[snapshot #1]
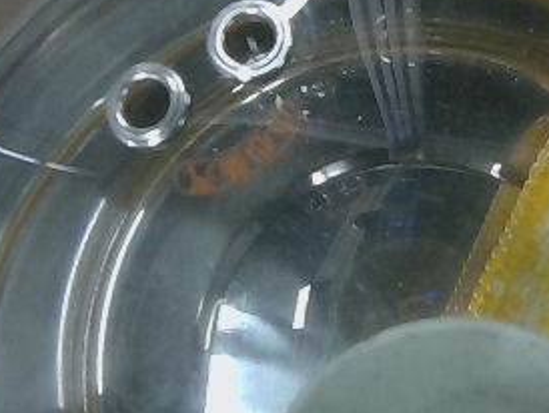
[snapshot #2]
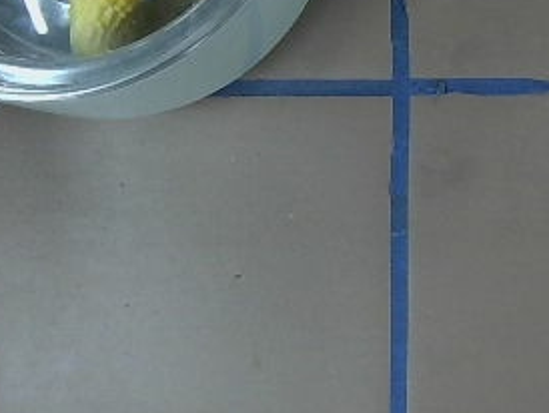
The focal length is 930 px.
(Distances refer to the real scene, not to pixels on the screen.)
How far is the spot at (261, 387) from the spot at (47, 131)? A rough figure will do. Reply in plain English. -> The spot at (47, 131) lies at a distance from the spot at (261, 387) of about 192 mm.
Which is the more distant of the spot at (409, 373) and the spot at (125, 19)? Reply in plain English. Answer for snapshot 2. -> In terms of distance to the camera, between the spot at (409, 373) and the spot at (125, 19) the larger belongs to the spot at (409, 373).
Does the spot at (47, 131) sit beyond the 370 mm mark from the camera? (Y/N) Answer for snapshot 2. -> Y
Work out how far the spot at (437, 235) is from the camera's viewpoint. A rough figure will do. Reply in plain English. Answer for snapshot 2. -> Measured from the camera, the spot at (437, 235) is 527 mm away.
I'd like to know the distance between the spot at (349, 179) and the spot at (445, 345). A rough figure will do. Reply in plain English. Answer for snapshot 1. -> Between the spot at (349, 179) and the spot at (445, 345), the distance is 108 mm.
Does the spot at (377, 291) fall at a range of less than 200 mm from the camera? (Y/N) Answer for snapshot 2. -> N
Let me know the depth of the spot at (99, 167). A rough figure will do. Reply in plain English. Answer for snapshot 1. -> By my estimate, the spot at (99, 167) is 222 mm from the camera.
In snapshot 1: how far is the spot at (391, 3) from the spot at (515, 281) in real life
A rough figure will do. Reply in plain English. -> Straight-line distance, the spot at (515, 281) to the spot at (391, 3): 78 mm.
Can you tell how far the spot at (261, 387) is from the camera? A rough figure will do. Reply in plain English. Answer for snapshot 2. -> Looking through the camera, the spot at (261, 387) is about 549 mm away.
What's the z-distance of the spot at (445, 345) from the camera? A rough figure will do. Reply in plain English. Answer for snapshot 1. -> In camera coordinates, the spot at (445, 345) has a depth of 165 mm.
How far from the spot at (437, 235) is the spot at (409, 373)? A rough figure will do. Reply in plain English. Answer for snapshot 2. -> The distance of the spot at (409, 373) from the spot at (437, 235) is about 81 mm.
